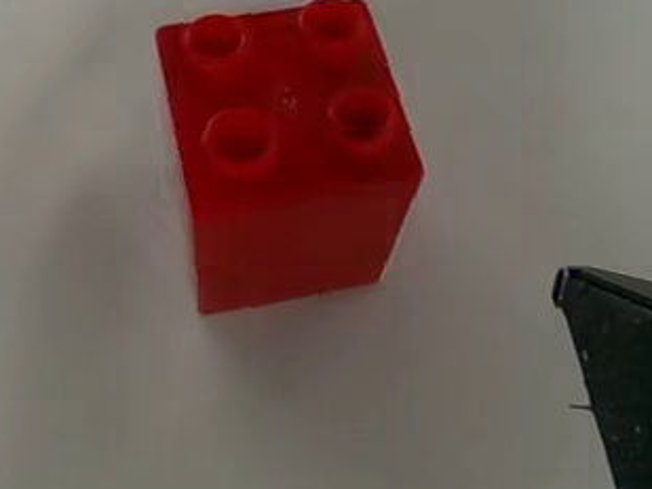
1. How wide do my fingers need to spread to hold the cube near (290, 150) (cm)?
approximately 3.2 cm
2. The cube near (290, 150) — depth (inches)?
approximately 4.4 in
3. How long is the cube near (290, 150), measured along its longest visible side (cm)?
approximately 4.5 cm
